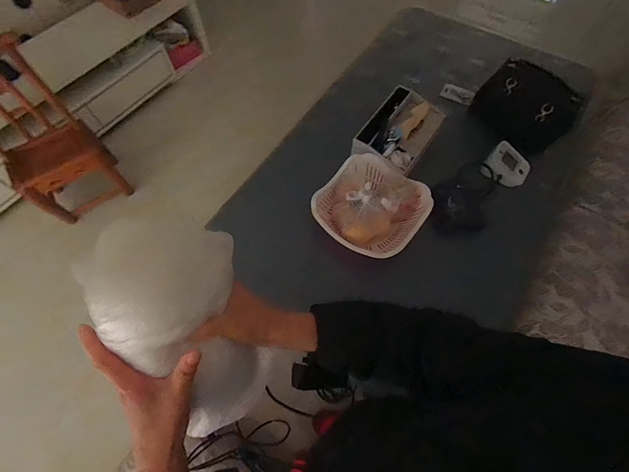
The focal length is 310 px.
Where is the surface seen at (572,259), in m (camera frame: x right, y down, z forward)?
(0.941, 0.085, 1.118)

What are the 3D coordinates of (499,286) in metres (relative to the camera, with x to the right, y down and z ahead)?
(0.528, 0.144, 0.876)

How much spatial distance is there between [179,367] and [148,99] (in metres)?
2.11

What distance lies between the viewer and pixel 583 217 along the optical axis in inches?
49.39

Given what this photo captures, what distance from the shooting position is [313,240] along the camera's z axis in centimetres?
95.5

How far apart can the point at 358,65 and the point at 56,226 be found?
1701 millimetres

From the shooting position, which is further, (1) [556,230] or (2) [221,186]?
(2) [221,186]

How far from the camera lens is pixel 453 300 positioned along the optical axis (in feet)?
2.84

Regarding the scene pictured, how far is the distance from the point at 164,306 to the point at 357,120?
3.956ft

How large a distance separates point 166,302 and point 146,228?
76 mm

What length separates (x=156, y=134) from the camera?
6.467 feet

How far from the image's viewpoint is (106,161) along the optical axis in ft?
5.12

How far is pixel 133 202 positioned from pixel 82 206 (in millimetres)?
233

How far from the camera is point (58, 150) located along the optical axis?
1.43 m

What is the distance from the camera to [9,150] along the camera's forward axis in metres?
1.37

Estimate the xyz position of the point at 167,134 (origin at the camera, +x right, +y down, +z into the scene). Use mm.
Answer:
(-951, -658, 1986)

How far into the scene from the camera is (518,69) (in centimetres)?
83.1

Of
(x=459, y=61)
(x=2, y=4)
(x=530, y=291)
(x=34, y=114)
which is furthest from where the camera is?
(x=2, y=4)

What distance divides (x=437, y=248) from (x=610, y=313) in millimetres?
683

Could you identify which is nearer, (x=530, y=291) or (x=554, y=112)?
(x=554, y=112)

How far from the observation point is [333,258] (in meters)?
0.95

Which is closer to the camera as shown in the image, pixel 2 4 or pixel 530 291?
pixel 530 291

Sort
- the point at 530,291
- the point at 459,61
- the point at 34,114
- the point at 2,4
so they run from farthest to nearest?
the point at 2,4 > the point at 34,114 > the point at 459,61 > the point at 530,291
